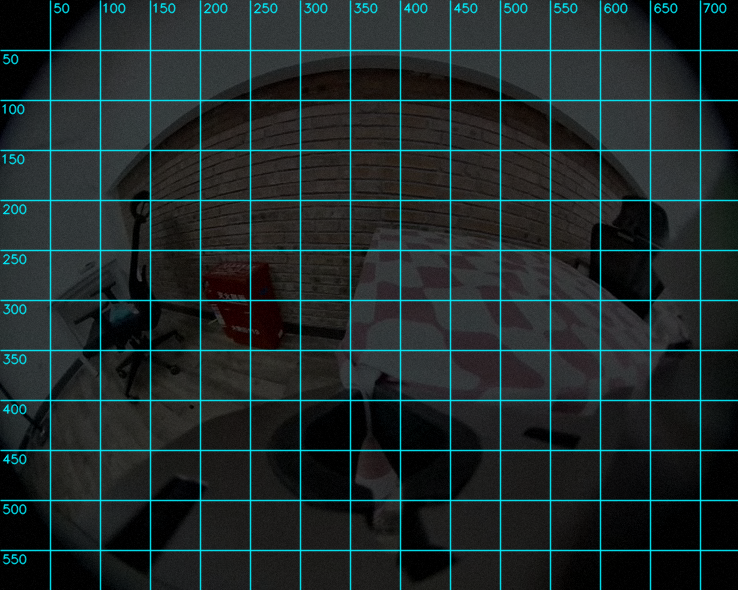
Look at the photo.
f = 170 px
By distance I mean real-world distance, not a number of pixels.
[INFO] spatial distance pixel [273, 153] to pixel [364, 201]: 20 in.
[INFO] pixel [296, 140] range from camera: 24 in.
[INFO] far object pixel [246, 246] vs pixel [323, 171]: Pixel [246, 246].
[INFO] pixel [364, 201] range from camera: 29 in.
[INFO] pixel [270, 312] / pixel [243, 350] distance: 15 in.
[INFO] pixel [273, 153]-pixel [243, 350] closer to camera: Pixel [273, 153].
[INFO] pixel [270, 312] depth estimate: 40 in.
